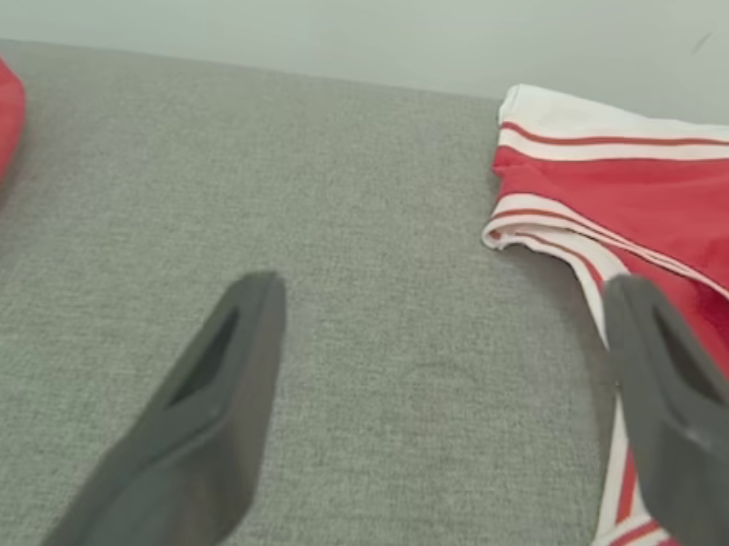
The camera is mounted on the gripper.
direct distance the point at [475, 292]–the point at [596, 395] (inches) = 2.2
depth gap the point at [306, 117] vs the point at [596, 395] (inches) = 5.7
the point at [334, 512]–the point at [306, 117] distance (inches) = 8.8
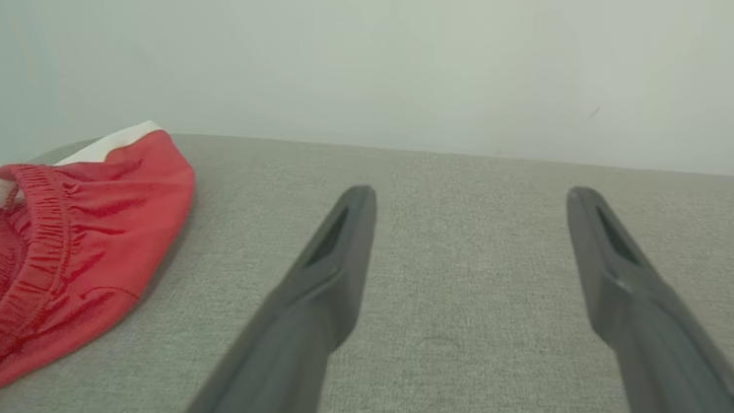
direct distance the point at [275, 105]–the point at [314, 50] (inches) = 3.6
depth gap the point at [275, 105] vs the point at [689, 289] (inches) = 14.2
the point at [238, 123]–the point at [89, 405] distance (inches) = 18.4
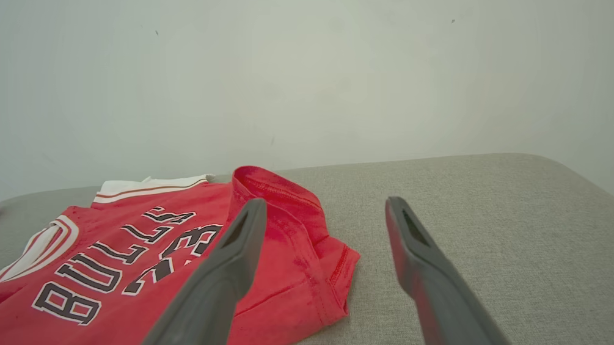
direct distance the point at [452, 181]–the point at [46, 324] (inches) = 17.7
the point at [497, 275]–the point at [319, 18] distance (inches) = 20.6
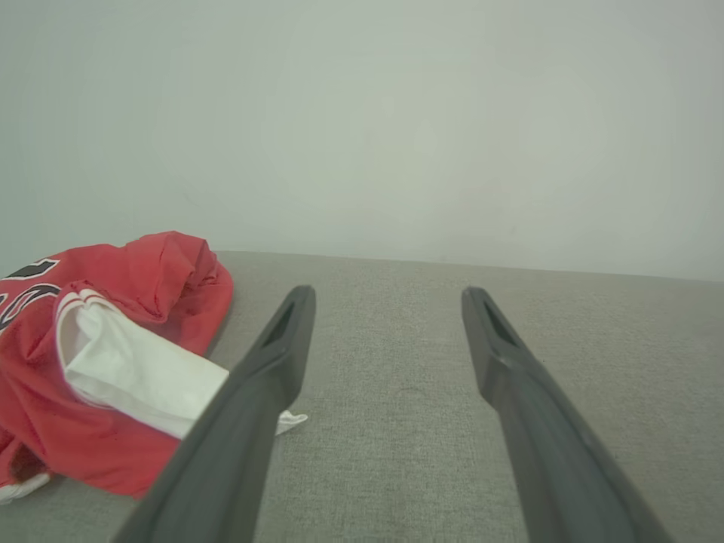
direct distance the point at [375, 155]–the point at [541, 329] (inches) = 15.1
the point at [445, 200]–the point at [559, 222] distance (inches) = 8.1
